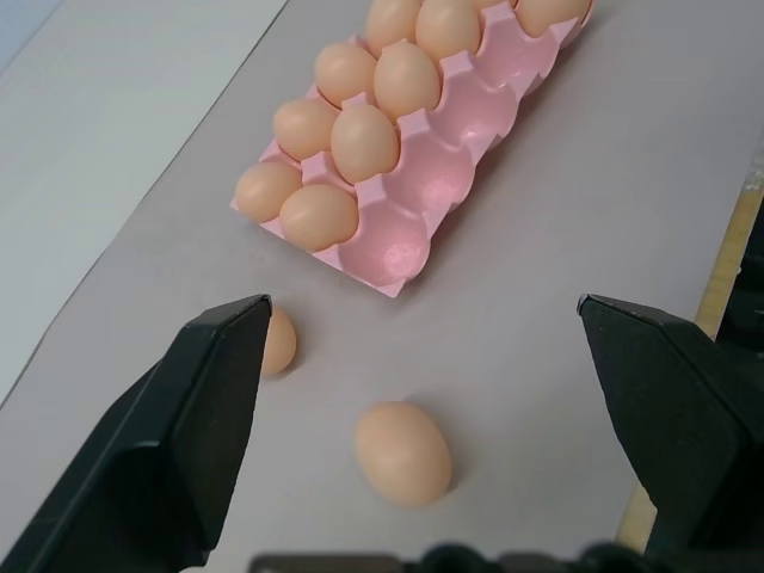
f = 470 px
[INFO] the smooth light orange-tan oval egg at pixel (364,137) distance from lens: 264 millimetres
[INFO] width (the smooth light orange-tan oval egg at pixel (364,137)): 37 millimetres
